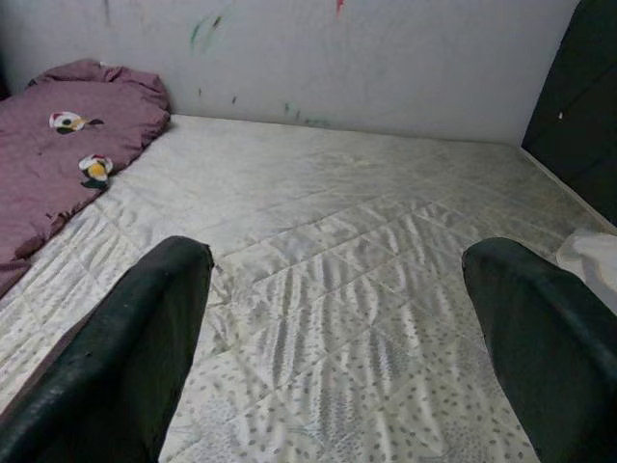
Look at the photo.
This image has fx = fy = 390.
[request] How far does the point at (196,113) sit from the point at (84,293) in millimeters? Digits only.
[reply] 901
[request] How far does the point at (347,218) sit from the point at (492,165) in millimeters? Digits only.
[reply] 605
[request] How far does the point at (332,84) sit from the point at (65,300) in millimeters? Digits only.
[reply] 1019
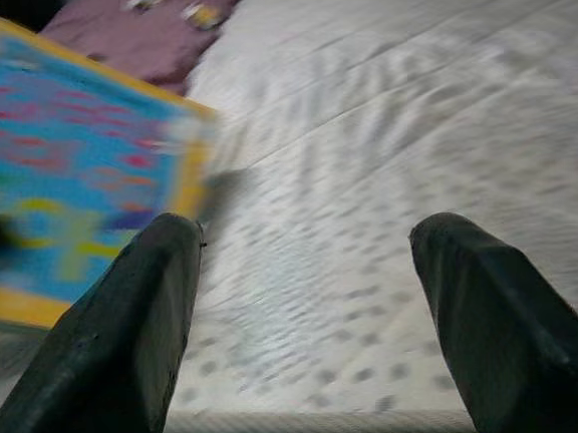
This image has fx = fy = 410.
[request] How far does the point at (335,229) sit from the point at (489,242) in millimeters? Digits only.
[reply] 198
[request] How far does the point at (2,131) sit from the point at (160,150) in millimeters? Digits only.
[reply] 94
[request] How far does the point at (170,54) sit from the point at (533,21) in millimeters? Digits only.
[reply] 532
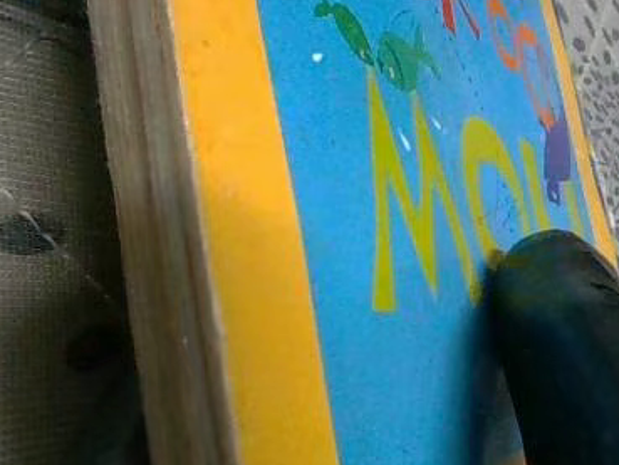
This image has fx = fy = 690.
[request] How far does the point at (561,161) sit from the point at (529,56) in millimeters? Digits only.
[reply] 26
[request] How far does the point at (510,375) sit from the point at (572,91) in millimeters? Digits only.
[reply] 145
[request] How far does the point at (166,15) sit from the point at (245,413) in millimeters? Digits only.
[reply] 35
